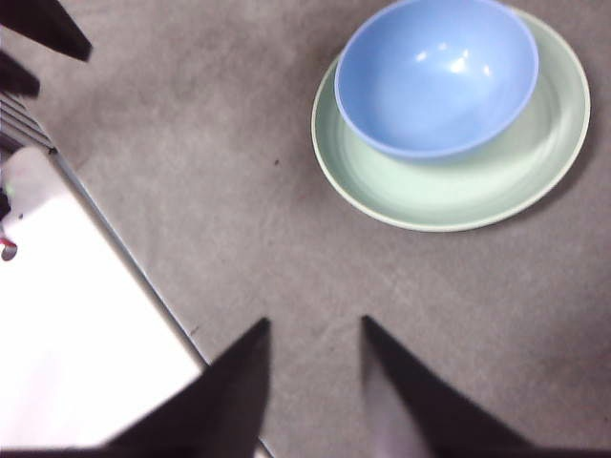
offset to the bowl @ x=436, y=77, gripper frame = right 10.1 cm, then up 5.9 cm, then forward 26.9 cm
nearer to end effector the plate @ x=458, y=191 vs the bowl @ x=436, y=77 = the plate
